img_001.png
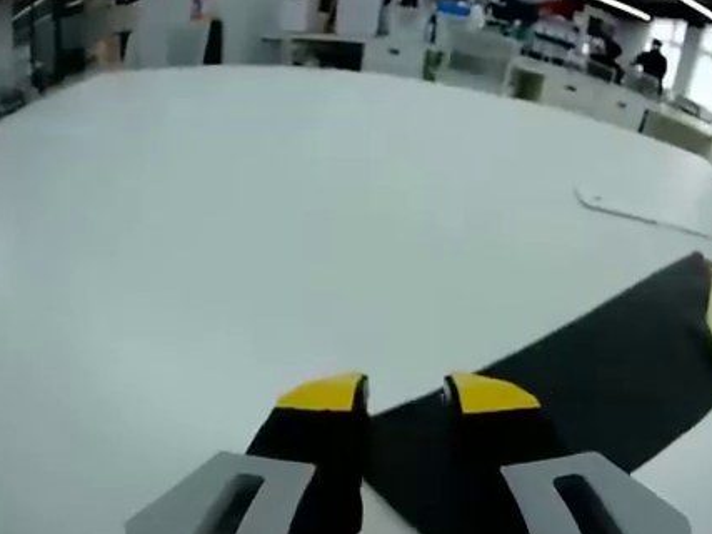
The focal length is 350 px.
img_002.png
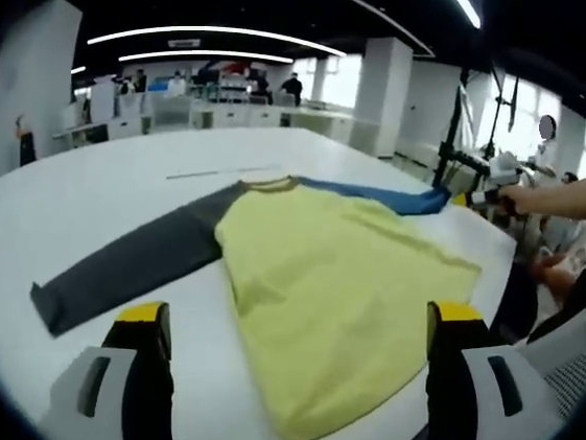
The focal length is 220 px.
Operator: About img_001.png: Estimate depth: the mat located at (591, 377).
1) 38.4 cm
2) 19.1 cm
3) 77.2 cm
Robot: 2
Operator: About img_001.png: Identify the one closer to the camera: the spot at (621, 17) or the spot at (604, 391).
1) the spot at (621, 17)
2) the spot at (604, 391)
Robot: 2
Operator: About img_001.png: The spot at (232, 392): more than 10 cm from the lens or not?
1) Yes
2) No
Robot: 1
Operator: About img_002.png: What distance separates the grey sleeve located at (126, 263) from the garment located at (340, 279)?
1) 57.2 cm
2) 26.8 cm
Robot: 2
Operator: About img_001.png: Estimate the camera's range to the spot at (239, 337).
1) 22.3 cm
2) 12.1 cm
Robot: 1
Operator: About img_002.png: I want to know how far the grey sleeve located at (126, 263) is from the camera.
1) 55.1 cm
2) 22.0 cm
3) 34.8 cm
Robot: 2
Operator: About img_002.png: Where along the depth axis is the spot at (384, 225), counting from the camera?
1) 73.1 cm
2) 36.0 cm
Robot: 2
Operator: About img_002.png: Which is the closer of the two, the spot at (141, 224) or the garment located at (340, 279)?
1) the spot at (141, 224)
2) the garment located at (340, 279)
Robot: 2
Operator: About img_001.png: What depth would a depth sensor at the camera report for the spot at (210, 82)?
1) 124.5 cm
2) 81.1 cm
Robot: 2
